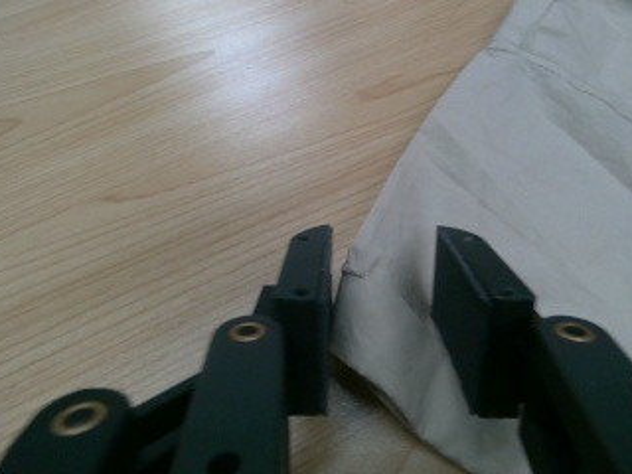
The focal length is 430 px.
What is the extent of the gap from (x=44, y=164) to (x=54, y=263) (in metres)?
0.04

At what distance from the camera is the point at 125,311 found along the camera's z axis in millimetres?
114

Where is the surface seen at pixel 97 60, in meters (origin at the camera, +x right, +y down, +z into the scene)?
(-0.083, -0.068, 0.169)

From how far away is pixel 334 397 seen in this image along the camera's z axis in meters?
0.09

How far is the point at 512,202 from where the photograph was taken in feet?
0.39

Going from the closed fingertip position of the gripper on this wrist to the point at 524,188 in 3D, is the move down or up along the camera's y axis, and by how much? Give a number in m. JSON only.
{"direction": "up", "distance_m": 0.022}

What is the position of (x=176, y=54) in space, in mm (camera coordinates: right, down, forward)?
(-54, -71, 169)

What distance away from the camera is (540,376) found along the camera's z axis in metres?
0.06

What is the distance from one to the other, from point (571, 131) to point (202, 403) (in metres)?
0.13

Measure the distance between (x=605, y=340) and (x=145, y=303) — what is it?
10.3 centimetres

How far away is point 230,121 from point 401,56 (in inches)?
2.79

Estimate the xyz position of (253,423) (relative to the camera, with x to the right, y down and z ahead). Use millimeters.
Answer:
(-7, 22, 51)

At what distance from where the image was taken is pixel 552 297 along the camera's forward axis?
97 millimetres

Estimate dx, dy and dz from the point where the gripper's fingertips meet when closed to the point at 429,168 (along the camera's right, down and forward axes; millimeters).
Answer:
(14, -26, 4)

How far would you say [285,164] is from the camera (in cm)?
13.7

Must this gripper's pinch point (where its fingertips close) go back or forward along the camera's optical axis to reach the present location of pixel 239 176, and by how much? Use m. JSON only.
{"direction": "forward", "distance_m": 0.023}

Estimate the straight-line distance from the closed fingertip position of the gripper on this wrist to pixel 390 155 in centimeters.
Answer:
4.2

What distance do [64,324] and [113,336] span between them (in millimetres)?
14

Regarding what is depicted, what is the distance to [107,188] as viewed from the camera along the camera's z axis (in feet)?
0.44

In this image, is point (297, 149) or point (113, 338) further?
point (297, 149)

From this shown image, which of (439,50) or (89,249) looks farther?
(439,50)

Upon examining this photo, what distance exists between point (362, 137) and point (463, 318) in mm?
82

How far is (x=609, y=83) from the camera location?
145mm

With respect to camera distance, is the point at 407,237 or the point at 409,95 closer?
the point at 407,237

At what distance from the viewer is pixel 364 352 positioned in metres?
0.09

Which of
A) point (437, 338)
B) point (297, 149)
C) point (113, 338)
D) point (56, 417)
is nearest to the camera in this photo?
point (56, 417)

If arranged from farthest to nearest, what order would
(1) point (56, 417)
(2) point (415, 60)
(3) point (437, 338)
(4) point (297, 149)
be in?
1. (2) point (415, 60)
2. (4) point (297, 149)
3. (3) point (437, 338)
4. (1) point (56, 417)
